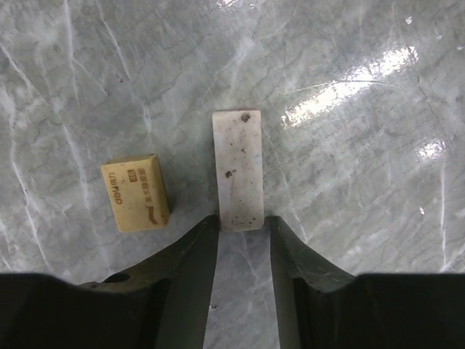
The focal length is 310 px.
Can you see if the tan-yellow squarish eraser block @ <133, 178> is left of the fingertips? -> Yes.
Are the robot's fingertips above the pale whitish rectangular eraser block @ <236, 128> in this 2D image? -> No.
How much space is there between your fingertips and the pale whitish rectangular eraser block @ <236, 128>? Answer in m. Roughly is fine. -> Approximately 0.05 metres.
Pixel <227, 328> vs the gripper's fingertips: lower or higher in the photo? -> Lower.
